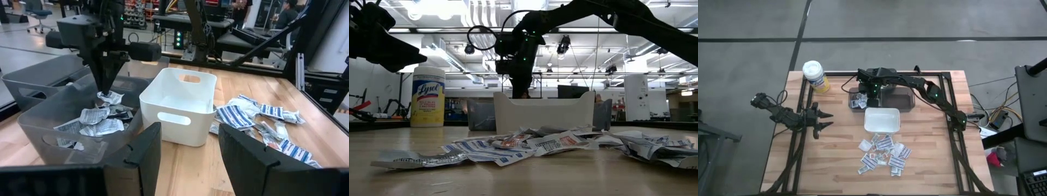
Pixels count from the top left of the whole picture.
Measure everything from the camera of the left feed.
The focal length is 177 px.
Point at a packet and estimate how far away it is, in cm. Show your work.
Location: (111, 98)
Endpoints: (97, 94), (121, 100)
Span in pixels = √((121 − 97)² + (100 − 94)²) = 25 px
True span ≈ 4.7 cm
Depth = focal length × true span ÷ span in pixels = 177 × 4.7 ÷ 25 = 33.3 cm
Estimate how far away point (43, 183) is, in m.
0.036
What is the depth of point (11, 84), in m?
0.313
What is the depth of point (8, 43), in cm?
335.3
